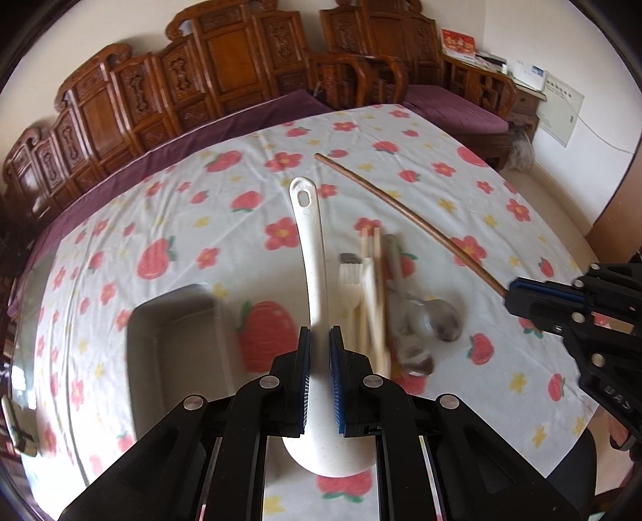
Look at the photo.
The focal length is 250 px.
> depth from camera for the spot at (252, 307)
(Unit: inches)
10.5 inches.
> depth from camera for the white fork @ (349, 285)
(Unit: inches)
10.6 inches.
> depth from camera for the white ladle @ (311, 249)
(Unit: inches)
5.0 inches.
> depth from camera for the spot at (325, 89)
(Unit: inches)
31.8 inches.
> depth from camera for the grey rectangular tray @ (173, 341)
(Unit: inches)
9.7 inches.
> depth from camera for the spot at (165, 370)
(Unit: inches)
9.0 inches.
> I'd like the distance from the camera to the spot at (509, 269). (Unit: inches)
10.2 inches.
